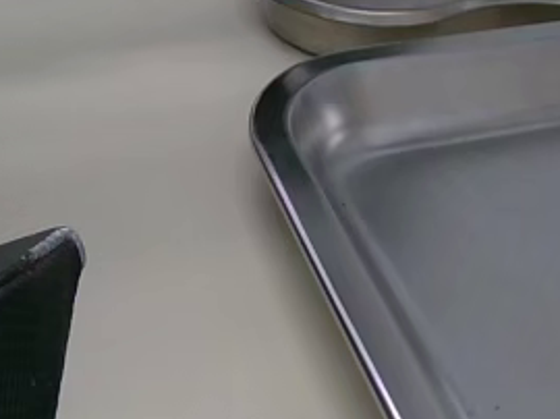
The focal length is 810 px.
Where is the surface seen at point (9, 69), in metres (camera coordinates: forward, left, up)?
(0.301, 0.100, 0.052)

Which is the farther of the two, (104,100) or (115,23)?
(115,23)

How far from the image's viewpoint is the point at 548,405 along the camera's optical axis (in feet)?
0.592

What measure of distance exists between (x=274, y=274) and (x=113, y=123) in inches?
3.61

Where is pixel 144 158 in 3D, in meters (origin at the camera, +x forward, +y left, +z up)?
(0.257, 0.043, 0.016)

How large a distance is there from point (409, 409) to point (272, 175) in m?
0.079

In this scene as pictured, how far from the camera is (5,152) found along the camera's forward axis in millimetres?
261

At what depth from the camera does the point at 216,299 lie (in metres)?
0.209

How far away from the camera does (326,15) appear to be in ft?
0.937

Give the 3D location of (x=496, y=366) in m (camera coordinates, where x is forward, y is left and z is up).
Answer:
(0.190, -0.051, -0.037)

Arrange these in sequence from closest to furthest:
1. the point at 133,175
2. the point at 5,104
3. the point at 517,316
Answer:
the point at 517,316, the point at 133,175, the point at 5,104

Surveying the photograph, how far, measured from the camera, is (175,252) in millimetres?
223

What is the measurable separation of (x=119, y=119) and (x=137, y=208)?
0.162ft

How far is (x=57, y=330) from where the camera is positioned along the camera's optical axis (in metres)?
0.093

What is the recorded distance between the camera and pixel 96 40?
12.54 inches

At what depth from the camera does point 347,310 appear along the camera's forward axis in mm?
173

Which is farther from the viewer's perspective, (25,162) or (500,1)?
(500,1)

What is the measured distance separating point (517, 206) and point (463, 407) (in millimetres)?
77

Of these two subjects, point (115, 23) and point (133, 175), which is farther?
point (115, 23)

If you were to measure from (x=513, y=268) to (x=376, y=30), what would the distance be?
10.7cm

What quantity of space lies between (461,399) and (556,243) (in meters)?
0.065

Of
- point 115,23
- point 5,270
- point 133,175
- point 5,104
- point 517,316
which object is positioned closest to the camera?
point 5,270

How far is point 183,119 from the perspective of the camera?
10.81 inches
